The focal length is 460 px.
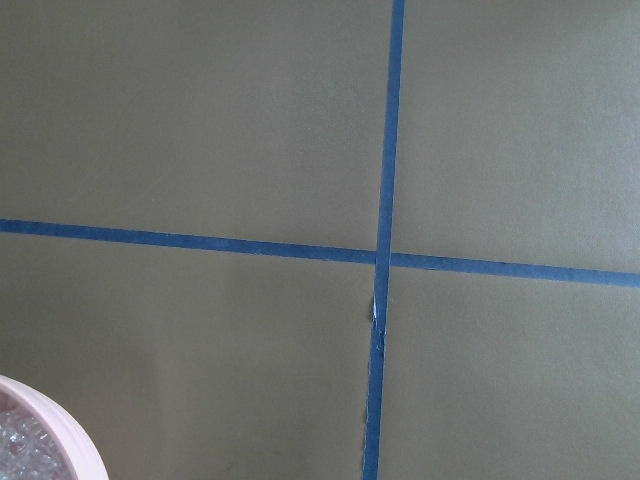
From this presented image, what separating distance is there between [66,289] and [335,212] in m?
0.20

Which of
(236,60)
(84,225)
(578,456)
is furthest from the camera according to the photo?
(236,60)

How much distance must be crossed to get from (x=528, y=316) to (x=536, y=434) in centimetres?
7.9

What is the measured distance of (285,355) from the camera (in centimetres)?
32.4

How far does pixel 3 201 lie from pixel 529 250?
1.306 ft

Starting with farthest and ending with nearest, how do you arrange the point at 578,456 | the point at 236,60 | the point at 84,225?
the point at 236,60 > the point at 84,225 > the point at 578,456

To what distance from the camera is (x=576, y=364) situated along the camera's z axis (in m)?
0.33

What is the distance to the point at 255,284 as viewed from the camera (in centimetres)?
33.6

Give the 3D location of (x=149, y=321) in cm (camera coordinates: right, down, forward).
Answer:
(-12.2, 5.9, 32.9)

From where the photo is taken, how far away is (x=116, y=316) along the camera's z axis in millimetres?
330

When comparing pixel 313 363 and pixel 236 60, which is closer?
pixel 313 363

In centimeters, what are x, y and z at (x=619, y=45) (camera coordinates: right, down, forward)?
(25.0, -16.2, 38.5)

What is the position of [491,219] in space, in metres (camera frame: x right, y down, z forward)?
(0.128, -0.014, 0.349)

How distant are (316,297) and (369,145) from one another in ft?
0.41

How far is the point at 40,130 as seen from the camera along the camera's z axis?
365 mm

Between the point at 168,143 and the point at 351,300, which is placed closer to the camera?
the point at 351,300

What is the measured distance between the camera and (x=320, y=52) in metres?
0.38

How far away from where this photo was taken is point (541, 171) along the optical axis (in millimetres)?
358

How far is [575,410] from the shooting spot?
1.041 ft

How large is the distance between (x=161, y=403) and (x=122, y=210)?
0.472 feet

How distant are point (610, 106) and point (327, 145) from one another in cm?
23.1

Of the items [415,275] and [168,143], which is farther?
[168,143]

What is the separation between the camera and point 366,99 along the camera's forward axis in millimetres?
372
